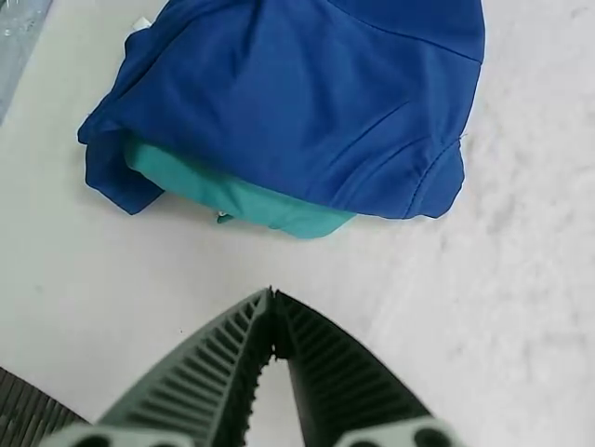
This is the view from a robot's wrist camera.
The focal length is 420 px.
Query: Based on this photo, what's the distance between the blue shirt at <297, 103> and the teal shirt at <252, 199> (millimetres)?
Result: Around 65 millimetres
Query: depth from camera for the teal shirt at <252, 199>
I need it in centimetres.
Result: Around 26.7 centimetres
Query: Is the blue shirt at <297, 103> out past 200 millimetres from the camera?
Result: Yes
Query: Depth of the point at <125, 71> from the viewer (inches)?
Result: Around 10.9 inches
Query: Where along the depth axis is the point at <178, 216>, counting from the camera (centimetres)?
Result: Around 31.8 centimetres
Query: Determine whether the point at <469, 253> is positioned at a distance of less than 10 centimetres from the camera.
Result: No
